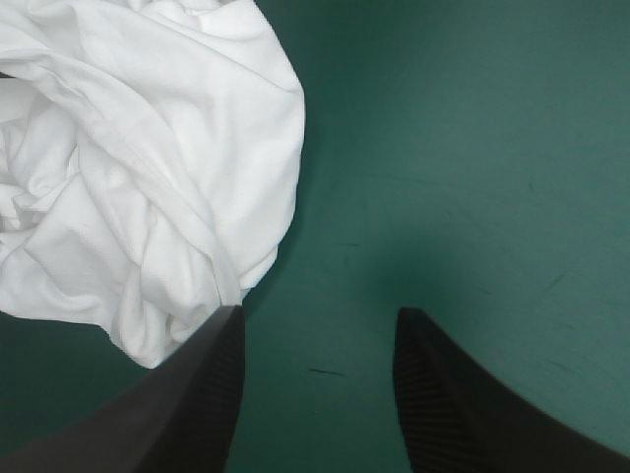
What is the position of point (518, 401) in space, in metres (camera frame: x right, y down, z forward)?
(0.033, 0.031, 0.080)

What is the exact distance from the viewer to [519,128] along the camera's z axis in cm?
27.7

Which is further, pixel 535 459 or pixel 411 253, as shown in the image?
pixel 411 253

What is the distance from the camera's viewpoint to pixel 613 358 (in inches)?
10.41

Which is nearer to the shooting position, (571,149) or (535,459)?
(535,459)

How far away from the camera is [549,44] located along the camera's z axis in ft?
0.907

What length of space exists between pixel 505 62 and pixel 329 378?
8.29 inches

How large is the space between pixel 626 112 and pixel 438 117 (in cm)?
9.9

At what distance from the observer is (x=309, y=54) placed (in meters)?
0.304

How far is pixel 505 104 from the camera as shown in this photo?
0.279 meters

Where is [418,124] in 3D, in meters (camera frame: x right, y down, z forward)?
(0.062, -0.052, 0.288)

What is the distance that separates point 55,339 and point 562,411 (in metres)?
0.314

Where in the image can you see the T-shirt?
[149,168]

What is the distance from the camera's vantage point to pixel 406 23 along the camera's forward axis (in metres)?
0.295

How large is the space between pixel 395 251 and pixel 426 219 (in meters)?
0.026

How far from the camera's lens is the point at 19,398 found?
1.087 ft

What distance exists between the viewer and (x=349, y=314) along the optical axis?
0.289m
